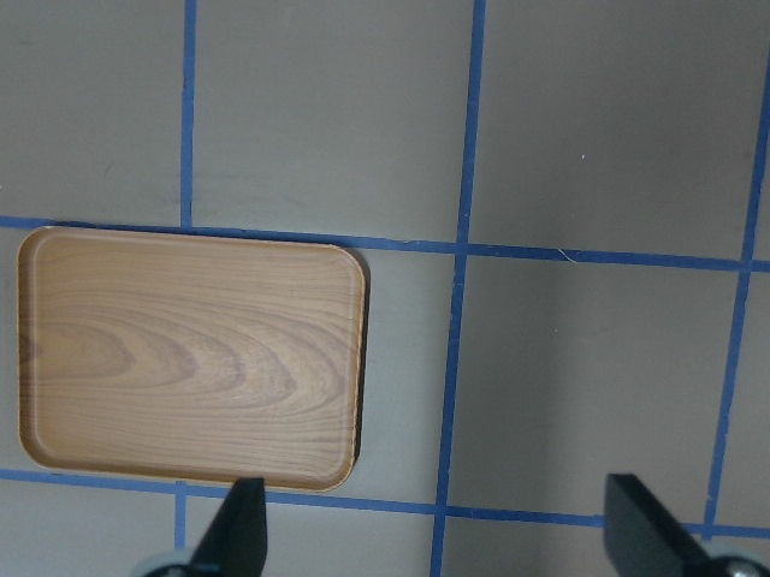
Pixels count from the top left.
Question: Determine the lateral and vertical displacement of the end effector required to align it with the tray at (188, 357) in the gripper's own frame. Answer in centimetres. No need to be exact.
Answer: Left: 20 cm / down: 4 cm.

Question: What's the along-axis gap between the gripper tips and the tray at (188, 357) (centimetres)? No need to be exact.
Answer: About 34 cm.

